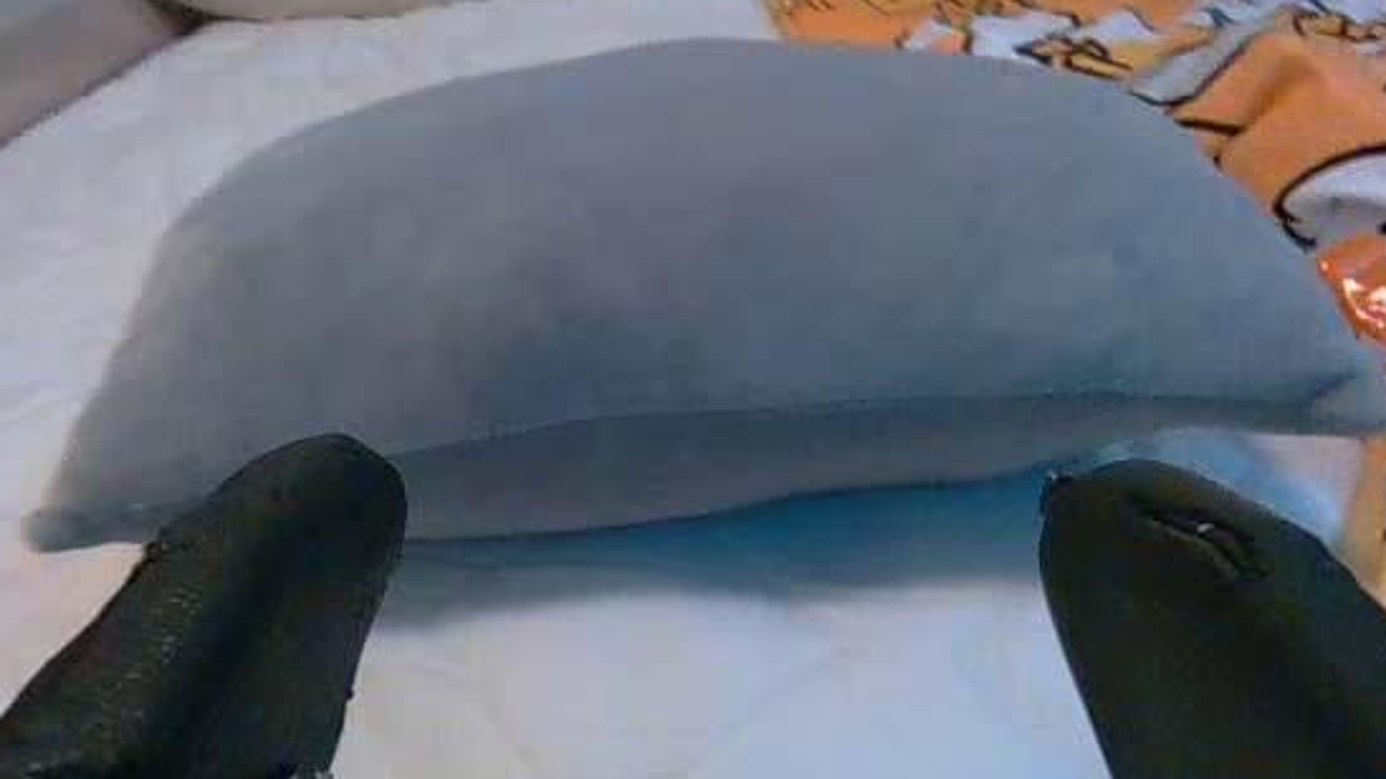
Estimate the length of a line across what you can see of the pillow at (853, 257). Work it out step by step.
Real size: about 37.9 cm
Edges: (118, 349), (1255, 207)
Size in the image = sqrt((1255 - 118)^2 + (349 - 207)^2) = 1146 px
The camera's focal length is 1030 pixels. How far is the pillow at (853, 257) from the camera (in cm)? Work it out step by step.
Depth = focal length * real size / size in the image = 1030 * 37.9 / 1146 = 34.1 cm
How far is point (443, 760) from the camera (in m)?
0.34
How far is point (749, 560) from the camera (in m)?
0.39
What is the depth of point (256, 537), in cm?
7.7
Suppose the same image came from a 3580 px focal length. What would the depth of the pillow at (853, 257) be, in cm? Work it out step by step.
Depth = focal length * real size / size in the image = 3580 * 37.9 / 1146 = 118.4 cm
